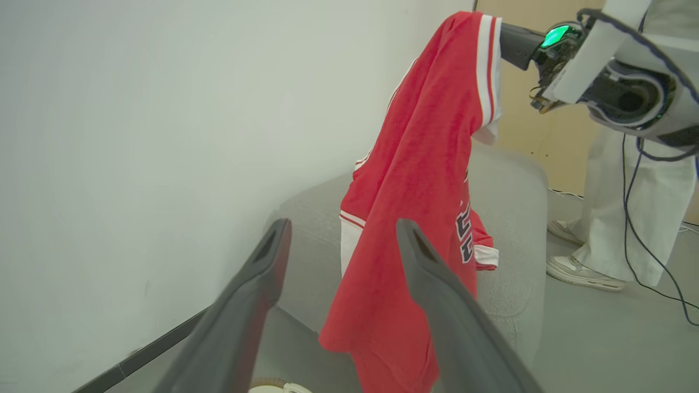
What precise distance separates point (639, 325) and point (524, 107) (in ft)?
4.312

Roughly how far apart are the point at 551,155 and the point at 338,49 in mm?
1653

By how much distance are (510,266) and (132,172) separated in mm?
655

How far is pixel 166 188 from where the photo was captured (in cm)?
50.3

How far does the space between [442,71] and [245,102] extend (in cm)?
48.0

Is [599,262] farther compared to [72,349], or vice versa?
[599,262]

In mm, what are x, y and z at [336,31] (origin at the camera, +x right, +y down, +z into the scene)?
(-35, -424, 711)

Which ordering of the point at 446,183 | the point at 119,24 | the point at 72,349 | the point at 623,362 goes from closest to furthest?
the point at 446,183, the point at 119,24, the point at 72,349, the point at 623,362

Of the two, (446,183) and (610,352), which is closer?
(446,183)

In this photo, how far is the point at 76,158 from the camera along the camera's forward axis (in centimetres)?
37.9

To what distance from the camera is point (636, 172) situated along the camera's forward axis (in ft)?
2.481

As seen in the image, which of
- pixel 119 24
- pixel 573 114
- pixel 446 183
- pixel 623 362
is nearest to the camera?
pixel 446 183

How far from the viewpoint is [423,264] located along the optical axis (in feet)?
0.266

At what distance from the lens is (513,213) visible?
61.0 centimetres

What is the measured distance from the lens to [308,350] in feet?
2.078

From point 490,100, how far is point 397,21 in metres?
0.881

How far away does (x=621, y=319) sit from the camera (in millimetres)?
775

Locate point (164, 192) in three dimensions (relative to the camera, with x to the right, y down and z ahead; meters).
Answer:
(-0.354, 0.007, 0.501)

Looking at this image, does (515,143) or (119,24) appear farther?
(515,143)

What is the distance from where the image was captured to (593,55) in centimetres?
17.7

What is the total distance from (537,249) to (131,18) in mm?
793

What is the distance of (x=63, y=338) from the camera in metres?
0.424

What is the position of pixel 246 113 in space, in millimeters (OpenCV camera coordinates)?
(-228, -166, 590)
